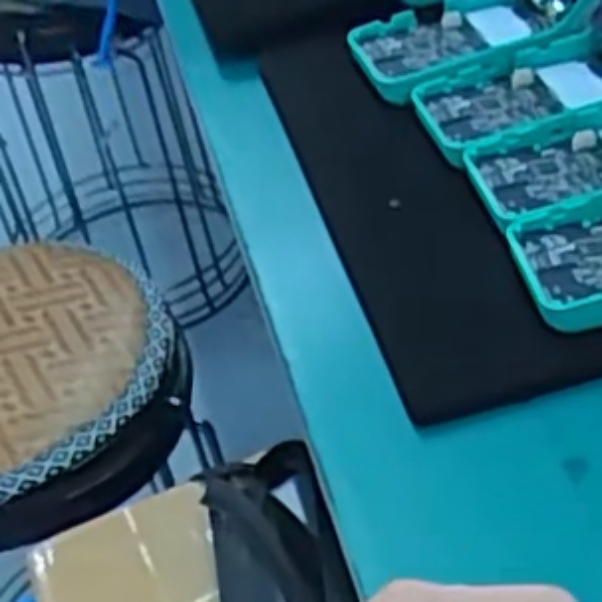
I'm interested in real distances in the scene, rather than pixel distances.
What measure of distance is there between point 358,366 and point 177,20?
0.41 metres

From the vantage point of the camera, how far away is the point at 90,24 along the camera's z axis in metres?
1.41

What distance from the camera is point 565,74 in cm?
68.6

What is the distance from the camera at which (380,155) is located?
661 mm

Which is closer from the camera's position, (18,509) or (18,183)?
(18,509)

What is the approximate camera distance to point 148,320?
94.0 cm

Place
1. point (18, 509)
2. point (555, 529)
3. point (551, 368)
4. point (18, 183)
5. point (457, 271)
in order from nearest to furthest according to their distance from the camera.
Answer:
point (555, 529), point (551, 368), point (457, 271), point (18, 509), point (18, 183)

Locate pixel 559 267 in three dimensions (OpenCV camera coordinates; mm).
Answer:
(130, -17, 552)

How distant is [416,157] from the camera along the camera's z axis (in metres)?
0.66

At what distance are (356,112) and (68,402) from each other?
1.124 ft

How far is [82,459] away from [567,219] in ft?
1.49

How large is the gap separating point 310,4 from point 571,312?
35.3 centimetres

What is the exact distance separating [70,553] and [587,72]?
425 mm

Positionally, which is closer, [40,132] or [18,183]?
[40,132]

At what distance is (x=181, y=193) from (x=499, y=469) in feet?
4.20

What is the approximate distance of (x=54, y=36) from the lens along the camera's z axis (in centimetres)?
142.0

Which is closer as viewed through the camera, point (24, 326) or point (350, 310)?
point (350, 310)

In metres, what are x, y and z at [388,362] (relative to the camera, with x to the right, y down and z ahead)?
(0.044, 0.031, 0.555)

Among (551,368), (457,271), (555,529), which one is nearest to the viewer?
(555,529)

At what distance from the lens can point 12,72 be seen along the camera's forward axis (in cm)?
149.6

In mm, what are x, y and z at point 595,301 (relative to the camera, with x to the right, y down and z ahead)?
(141, -1, 522)

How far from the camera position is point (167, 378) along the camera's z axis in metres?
0.93

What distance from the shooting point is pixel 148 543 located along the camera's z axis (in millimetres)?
674
